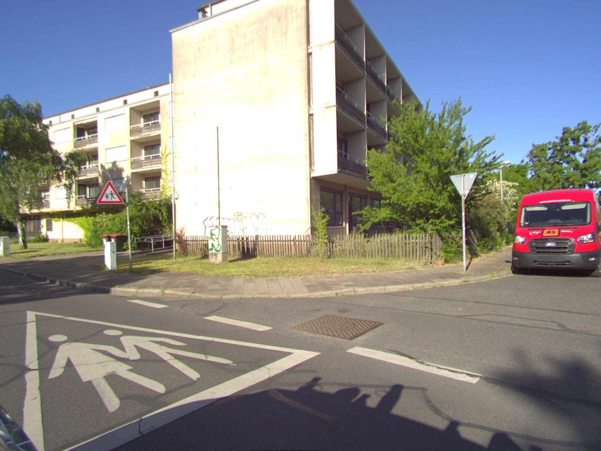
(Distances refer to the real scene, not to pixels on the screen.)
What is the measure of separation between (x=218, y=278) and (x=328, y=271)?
3.14 m

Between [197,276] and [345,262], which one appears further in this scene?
[345,262]

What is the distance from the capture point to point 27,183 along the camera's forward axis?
73.0 ft

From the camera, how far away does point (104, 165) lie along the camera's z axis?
3422 centimetres

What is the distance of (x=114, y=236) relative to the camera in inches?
894

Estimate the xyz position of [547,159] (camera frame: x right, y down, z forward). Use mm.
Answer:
(26228, -6869, 40569)

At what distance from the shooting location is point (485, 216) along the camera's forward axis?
63.2ft

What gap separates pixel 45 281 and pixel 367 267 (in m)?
10.5

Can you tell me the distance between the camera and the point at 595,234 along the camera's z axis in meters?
9.65

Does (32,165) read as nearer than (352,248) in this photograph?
No

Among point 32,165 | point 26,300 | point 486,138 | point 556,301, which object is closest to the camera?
point 556,301

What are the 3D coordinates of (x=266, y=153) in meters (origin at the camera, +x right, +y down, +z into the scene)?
(-1.66, -3.33, 17.93)

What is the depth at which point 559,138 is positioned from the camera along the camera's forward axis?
37.7 meters

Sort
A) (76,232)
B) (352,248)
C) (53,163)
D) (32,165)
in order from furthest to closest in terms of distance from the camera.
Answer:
(76,232) > (53,163) > (32,165) > (352,248)

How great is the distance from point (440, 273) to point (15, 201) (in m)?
26.7

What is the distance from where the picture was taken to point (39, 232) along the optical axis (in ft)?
133

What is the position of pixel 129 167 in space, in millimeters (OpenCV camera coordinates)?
(-15138, -4951, 32664)

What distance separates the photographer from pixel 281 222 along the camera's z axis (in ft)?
57.6

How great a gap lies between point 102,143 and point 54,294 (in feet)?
96.3

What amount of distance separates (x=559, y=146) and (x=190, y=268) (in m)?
39.3

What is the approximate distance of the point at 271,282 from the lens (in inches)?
393

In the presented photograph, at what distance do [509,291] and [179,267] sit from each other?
9.98m

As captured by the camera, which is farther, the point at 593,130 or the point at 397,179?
the point at 593,130
